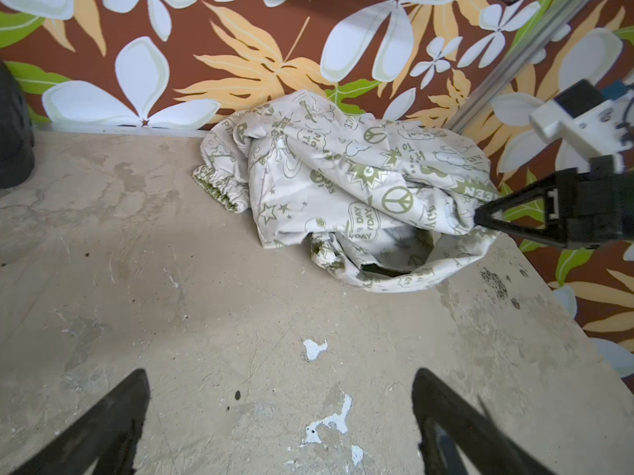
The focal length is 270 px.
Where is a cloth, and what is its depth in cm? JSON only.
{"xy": [363, 182], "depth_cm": 30.1}
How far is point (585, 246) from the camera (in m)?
0.23
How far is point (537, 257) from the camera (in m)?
0.59
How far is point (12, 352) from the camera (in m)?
0.21
